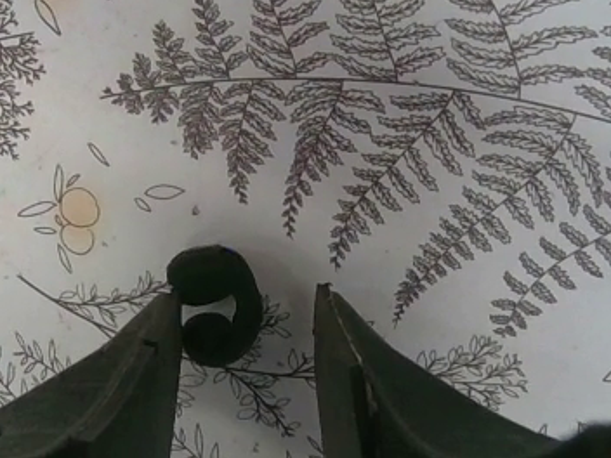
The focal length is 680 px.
the black earbud seen at <216, 271> / the desk seen at <532, 4> distance:
8.6 cm.
the desk seen at <532, 4> distance to camera:
13.7 cm.
the spot at <587, 396> depth estimate:
15.3 cm.
the black earbud seen at <216, 271> observed depth:
15.4 cm.
the spot at <587, 396>–the spot at <37, 111> distance:
14.0 cm.
the spot at <252, 401> observed depth:
16.4 cm.
